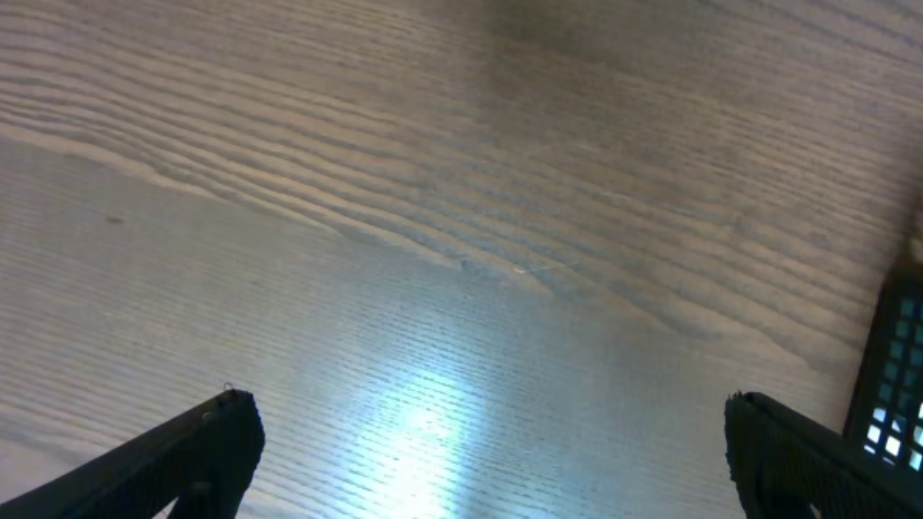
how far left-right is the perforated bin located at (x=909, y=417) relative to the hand Close to 9.2 inches right.
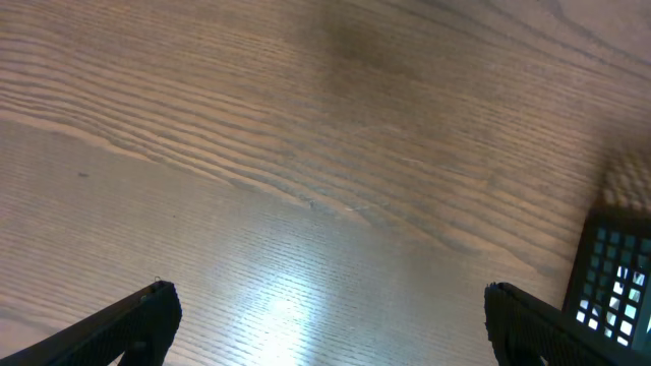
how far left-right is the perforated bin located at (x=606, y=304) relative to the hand Close to 9.2 inches right.
